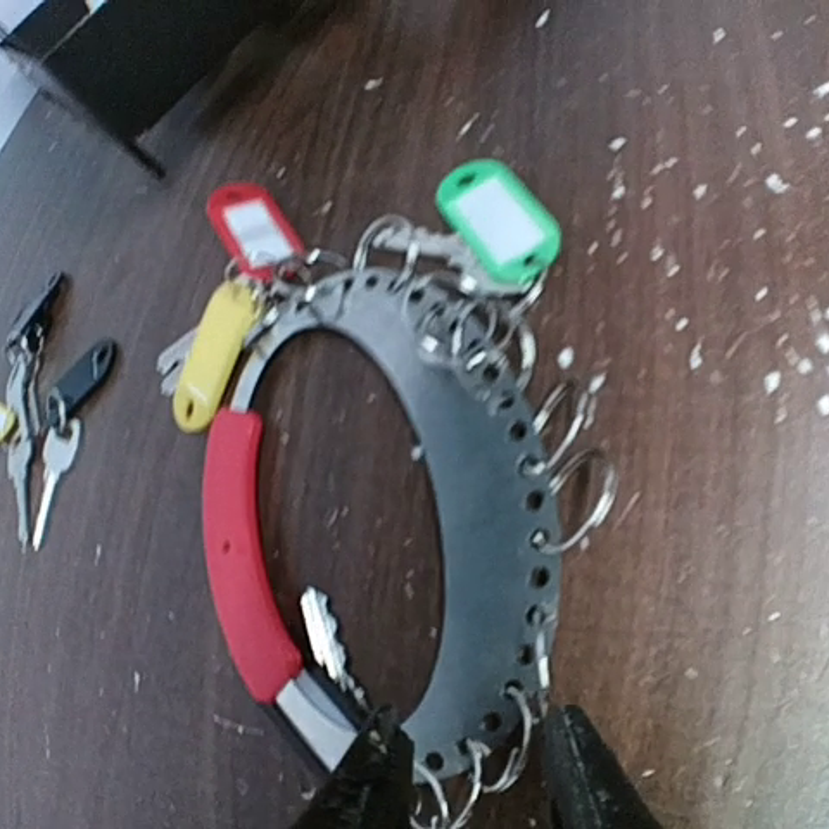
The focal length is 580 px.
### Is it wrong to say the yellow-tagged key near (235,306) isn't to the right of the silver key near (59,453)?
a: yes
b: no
a

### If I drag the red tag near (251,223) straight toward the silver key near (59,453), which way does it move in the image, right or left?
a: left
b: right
a

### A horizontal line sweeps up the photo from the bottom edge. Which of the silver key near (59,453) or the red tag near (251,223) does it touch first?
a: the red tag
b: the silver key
b

